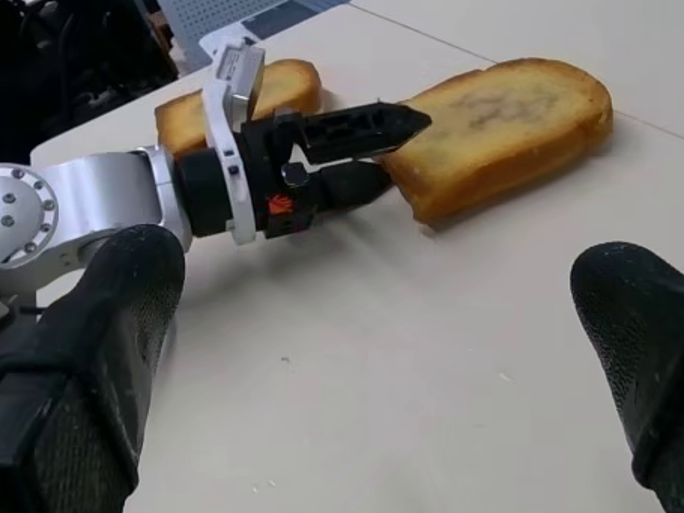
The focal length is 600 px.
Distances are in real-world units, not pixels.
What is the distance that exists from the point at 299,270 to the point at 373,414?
0.108m

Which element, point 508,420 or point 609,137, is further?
point 609,137

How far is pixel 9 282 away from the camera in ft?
0.885

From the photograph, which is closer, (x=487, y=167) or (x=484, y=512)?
(x=484, y=512)

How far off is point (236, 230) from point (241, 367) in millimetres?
69

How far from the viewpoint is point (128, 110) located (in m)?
0.618

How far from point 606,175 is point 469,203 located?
0.075 m

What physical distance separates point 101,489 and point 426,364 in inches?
8.15

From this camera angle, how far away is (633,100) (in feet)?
1.213

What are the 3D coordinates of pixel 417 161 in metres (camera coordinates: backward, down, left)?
(-0.336, -0.053, -0.042)

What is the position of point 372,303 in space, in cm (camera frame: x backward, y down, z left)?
(-30.3, 2.4, -1.5)

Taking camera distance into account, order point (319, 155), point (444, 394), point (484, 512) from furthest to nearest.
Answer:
point (319, 155)
point (444, 394)
point (484, 512)

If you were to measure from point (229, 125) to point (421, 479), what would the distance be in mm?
195

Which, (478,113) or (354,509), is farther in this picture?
(478,113)

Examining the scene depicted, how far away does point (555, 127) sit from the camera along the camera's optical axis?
1.075 feet

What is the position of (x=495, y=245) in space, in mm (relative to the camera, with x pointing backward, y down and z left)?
(-310, -5, -79)

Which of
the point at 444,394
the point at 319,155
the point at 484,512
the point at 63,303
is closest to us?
the point at 63,303

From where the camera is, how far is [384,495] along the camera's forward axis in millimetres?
226

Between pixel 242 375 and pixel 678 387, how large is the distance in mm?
236

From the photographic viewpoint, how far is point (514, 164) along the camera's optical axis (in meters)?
0.324

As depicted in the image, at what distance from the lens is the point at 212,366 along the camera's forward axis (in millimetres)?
298

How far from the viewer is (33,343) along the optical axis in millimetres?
68

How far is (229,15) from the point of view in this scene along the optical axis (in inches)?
50.44
